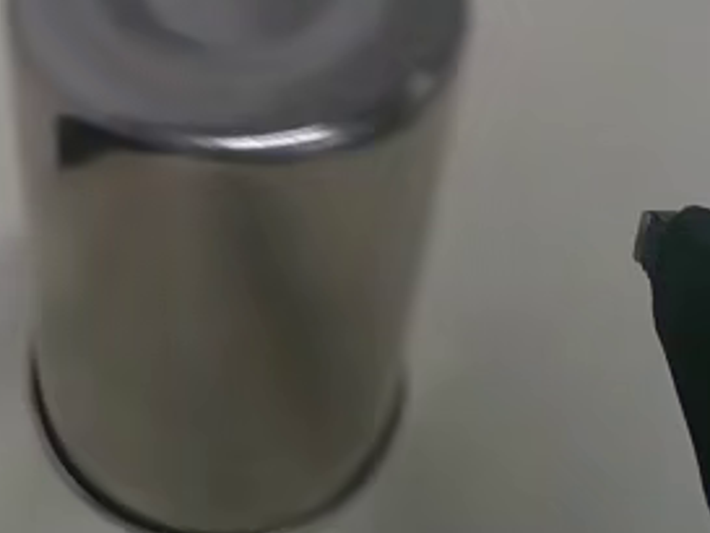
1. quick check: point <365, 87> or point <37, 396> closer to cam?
Point <365, 87>.
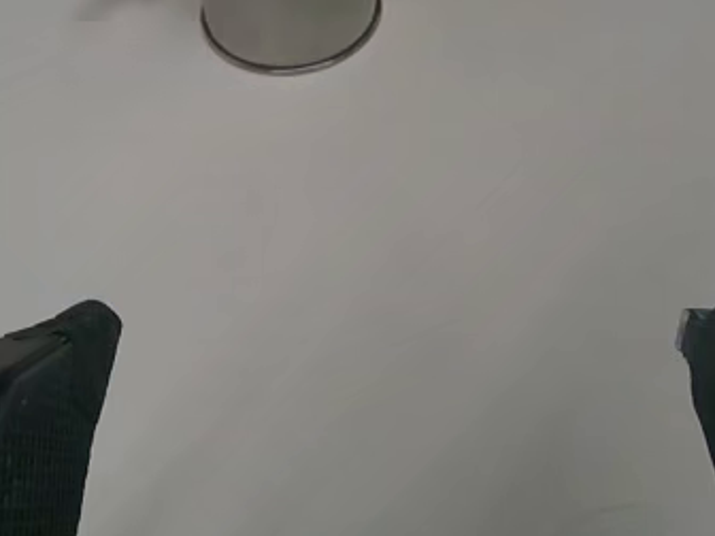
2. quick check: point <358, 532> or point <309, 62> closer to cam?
Point <358, 532>.
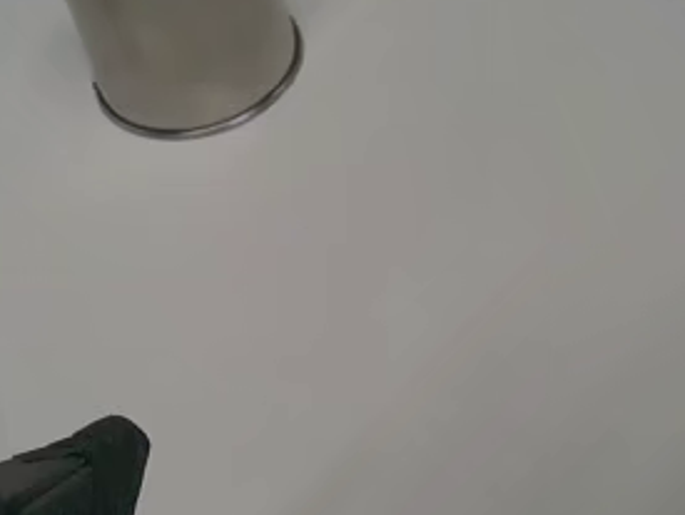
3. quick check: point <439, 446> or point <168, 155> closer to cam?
Point <439, 446>.
